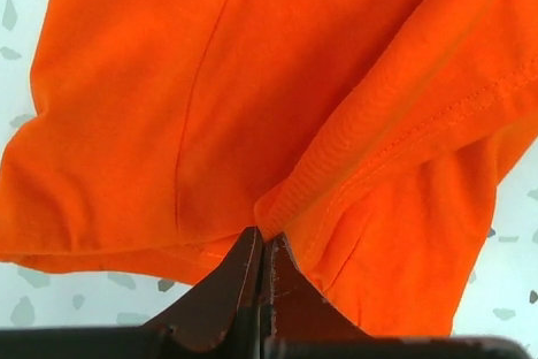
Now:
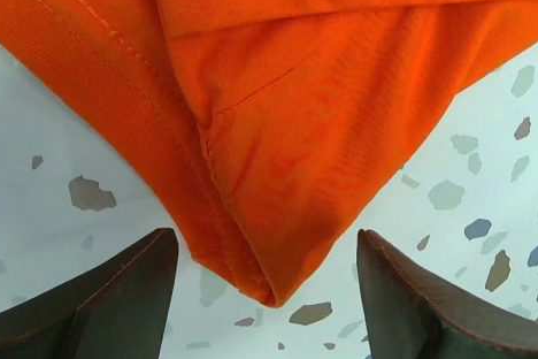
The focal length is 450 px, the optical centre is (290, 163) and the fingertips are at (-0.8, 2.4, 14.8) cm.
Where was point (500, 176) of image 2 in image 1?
out of view
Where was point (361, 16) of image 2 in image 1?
[392, 181]
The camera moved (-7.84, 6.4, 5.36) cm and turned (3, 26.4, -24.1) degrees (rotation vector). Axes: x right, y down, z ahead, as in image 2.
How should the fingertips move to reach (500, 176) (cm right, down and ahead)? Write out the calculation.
Match in image 1: out of view, so can't triangulate
Depth ≈ 21.4 cm
Right of the camera = (x - centre x) × depth / focal length = (500 - 290) × 21.4 / 450 = 10.0 cm
Down from the camera = (y - centre y) × depth / focal length = (176 - 163) × 21.4 / 450 = 0.6 cm
From the fingertips = (right, down, depth) - fingertips = (10.0, 0.6, 21.4) - (-0.8, 2.4, 14.8) = (10.8, -1.8, 6.6) cm
Between the fingers? no
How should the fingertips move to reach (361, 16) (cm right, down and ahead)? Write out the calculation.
Match in image 1: (392, 181)
Lens distortion: small
Without the rotation = (392, 181) rotated by (-3, -26.4, 24.1) degrees = (165, 201)
Parallax in x = 165 - 361 = -196 px
Pixels from centre = 165 - 290 = -125 px
Depth = (focal length × move right - pixels from centre × move ahead) / parallax = (450 × (-7.84) - (-125) × 5.36) / (-196) = (-3528 - (-670)) / (-196) = -2858 / (-196) = 14.6 cm
Right of the camera = (x - centre x) × depth / focal length = (361 - 290) × 14.6 / 450 = 2.3 cm
Down from the camera = (y - centre y) × depth / focal length = (16 - 163) × 14.6 / 450 = -4.8 cm
From the fingertips = (right, down, depth) - fingertips = (2.3, -4.8, 14.6) - (-0.8, 2.4, 14.8) = (3.1, -7.2, -0.2) cm
Between the fingers? no
